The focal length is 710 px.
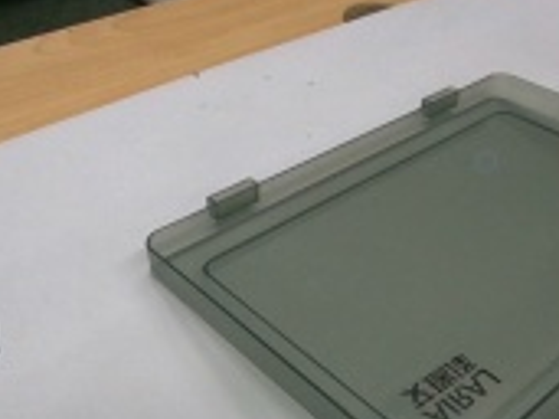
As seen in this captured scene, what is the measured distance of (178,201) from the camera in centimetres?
26.6

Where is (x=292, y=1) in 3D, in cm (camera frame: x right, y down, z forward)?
(0.8, -12.6, 44.0)

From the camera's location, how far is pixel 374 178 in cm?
28.8

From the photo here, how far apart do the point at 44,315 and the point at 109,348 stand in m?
0.024

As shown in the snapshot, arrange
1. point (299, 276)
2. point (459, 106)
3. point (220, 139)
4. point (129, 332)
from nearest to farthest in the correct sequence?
point (129, 332)
point (299, 276)
point (220, 139)
point (459, 106)

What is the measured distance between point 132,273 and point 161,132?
0.263 feet

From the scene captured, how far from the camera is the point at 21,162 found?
272mm

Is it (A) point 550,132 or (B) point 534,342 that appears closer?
(B) point 534,342

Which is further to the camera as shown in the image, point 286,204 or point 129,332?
point 286,204

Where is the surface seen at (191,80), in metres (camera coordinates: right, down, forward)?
(-0.040, -0.058, 0.327)

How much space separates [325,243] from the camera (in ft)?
0.839

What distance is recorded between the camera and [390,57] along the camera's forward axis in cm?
36.4

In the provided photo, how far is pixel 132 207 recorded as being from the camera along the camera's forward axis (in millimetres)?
259

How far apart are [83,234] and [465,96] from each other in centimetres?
18.8

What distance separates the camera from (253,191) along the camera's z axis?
0.861 ft

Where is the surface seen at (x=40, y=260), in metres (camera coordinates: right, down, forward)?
(-0.080, 0.017, 0.235)

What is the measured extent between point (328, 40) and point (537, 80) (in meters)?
0.108

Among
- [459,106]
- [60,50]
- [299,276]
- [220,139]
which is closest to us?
[299,276]

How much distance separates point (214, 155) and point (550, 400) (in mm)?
156

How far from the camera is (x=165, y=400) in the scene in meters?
0.200

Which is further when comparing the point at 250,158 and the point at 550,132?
the point at 550,132

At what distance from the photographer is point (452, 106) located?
1.083 ft

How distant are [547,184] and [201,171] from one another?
14.3cm
